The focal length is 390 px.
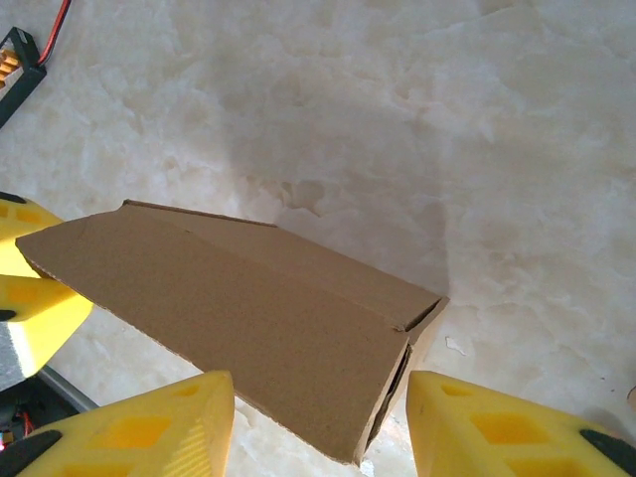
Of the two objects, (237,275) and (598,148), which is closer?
(237,275)

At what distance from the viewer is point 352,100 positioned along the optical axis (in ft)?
1.008

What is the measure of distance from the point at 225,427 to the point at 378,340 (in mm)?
63

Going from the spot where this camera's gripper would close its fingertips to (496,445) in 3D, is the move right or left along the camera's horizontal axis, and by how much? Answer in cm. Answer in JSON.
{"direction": "right", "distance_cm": 2.7}

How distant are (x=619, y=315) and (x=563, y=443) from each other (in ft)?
0.743

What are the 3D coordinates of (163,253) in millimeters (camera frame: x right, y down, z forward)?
(-65, 5, 163)

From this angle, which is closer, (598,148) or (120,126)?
(598,148)

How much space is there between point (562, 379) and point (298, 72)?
0.298 m

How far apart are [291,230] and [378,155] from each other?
0.301 feet

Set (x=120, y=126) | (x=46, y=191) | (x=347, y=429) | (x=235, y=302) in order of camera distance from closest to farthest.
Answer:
(x=347, y=429)
(x=235, y=302)
(x=120, y=126)
(x=46, y=191)

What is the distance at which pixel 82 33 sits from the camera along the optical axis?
17.26 inches

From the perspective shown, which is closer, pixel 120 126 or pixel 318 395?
pixel 318 395

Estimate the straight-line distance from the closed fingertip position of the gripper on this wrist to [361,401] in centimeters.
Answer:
2.8

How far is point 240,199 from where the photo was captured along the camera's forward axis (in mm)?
345

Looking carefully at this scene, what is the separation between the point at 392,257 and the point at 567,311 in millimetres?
117

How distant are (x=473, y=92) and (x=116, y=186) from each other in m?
0.350

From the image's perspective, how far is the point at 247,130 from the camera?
345 millimetres

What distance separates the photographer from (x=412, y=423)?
0.089 metres

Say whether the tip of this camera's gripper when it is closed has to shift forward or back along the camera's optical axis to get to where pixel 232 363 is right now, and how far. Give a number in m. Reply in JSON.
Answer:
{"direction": "forward", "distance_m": 0.031}

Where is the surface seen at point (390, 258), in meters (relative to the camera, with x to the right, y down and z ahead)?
(0.053, 0.012, 0.291)

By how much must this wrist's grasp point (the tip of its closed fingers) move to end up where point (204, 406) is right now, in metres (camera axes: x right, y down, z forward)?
(-0.022, -0.005, -0.021)

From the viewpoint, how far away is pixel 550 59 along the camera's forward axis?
0.833 feet

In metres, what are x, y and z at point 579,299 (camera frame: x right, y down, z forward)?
(0.164, 0.036, 0.242)

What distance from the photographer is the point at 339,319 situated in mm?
141

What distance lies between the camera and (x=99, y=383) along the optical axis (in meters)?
0.404

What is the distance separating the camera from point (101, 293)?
143 mm

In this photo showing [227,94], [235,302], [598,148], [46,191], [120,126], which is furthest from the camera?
[46,191]
